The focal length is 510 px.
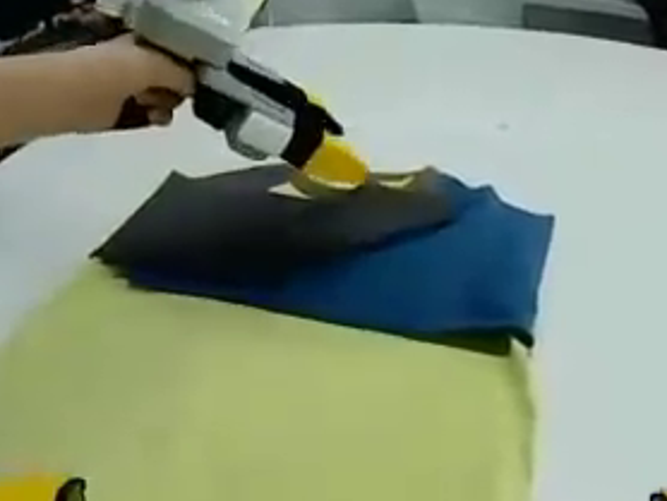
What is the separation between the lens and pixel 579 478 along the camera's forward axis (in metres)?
0.202

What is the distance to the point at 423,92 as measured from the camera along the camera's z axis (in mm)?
640

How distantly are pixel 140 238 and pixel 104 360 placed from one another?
132 millimetres

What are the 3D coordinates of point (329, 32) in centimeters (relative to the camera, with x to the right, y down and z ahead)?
(-1.1, -47.7, 103.5)

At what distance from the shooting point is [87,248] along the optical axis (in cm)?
41.6

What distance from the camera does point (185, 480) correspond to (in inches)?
8.95

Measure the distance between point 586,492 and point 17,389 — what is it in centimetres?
34.3

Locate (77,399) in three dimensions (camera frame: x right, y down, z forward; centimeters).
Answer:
(-15.9, 9.1, 27.6)

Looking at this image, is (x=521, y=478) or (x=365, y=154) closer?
(x=521, y=478)

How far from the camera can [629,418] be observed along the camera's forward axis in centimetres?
22.3

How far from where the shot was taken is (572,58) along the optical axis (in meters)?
0.772

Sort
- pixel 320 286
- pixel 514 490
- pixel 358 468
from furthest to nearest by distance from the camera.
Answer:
1. pixel 320 286
2. pixel 358 468
3. pixel 514 490

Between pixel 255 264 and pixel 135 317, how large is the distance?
9.4cm

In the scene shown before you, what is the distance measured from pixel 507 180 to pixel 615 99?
0.319m

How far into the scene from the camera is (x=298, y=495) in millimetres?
217

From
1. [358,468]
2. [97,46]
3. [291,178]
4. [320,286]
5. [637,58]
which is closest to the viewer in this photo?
[358,468]

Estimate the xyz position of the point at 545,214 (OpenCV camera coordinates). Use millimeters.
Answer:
(166, -29, 373)

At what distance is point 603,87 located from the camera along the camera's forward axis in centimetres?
63.9

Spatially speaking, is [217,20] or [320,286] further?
[320,286]

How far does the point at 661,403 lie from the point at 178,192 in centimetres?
42.6

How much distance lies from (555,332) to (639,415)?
2.97 inches

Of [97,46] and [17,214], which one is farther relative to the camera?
[17,214]

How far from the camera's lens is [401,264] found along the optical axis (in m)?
0.342
